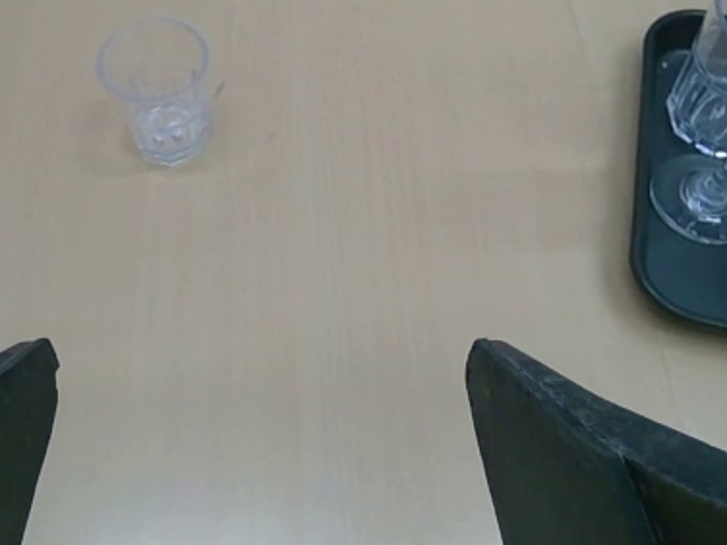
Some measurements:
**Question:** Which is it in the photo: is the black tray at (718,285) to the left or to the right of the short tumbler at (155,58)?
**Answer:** right

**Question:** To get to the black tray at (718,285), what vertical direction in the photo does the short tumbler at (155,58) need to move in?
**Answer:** down

